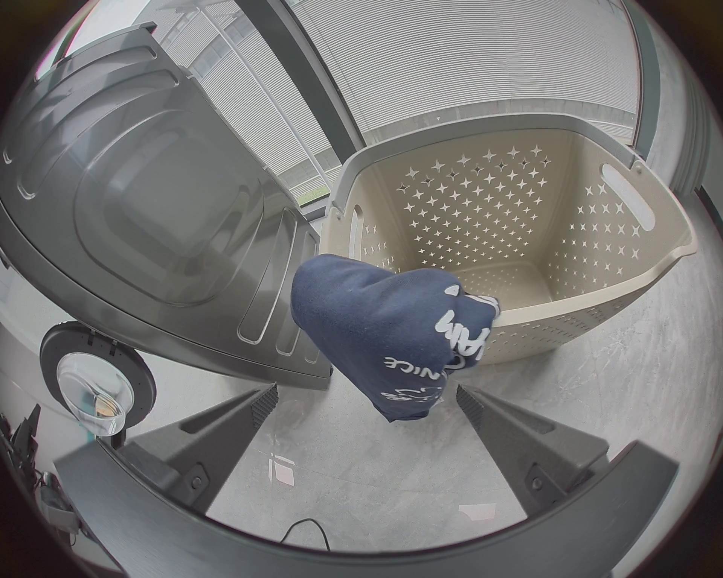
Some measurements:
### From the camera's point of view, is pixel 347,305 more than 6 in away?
No

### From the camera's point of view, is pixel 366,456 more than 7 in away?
Yes

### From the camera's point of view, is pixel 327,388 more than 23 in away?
No

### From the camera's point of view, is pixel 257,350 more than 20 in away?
No

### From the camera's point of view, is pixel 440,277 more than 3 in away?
Yes

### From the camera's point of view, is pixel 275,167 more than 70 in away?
No

